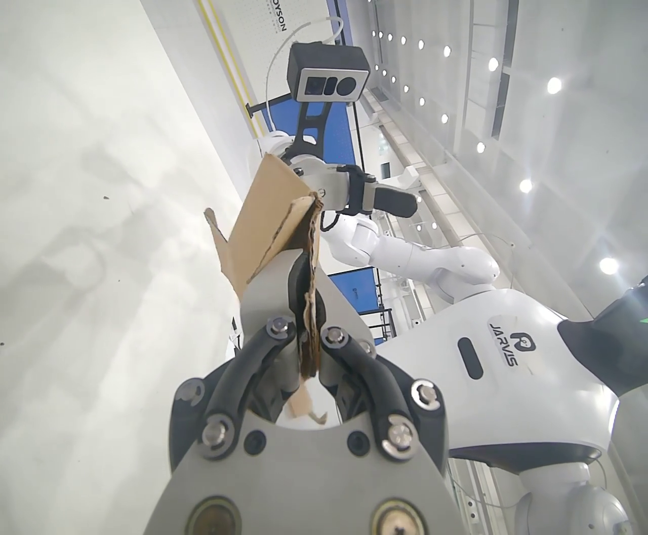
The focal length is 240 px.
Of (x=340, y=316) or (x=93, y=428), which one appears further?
(x=93, y=428)

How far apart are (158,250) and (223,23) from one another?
113.94 inches

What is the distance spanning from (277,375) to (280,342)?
1.4 centimetres

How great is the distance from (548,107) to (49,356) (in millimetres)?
5137

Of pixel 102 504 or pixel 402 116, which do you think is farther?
pixel 402 116

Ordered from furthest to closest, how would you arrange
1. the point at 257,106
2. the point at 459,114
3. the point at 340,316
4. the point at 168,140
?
the point at 459,114
the point at 257,106
the point at 168,140
the point at 340,316

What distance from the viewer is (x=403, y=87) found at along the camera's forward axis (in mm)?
6056

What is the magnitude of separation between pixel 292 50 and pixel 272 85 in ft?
9.500

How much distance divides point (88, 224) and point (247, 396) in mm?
318

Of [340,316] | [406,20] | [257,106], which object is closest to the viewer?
[340,316]

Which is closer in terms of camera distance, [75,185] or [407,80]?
[75,185]

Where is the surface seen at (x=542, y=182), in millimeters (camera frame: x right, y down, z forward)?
(3582, -1376, 3494)

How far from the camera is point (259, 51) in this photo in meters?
2.235

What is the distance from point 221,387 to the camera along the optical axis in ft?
0.231

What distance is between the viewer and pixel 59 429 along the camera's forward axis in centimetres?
19.6

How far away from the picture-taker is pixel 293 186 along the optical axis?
12.5cm

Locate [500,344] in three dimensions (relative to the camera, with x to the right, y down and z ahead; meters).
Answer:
(0.295, 0.111, 0.360)

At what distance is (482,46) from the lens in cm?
367.4

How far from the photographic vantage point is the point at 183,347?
38.4cm

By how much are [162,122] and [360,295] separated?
12.489 ft

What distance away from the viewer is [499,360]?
0.351m

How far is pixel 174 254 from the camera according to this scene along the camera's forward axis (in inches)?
15.67

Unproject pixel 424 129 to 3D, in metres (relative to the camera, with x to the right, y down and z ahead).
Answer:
(2.886, -3.581, 5.927)
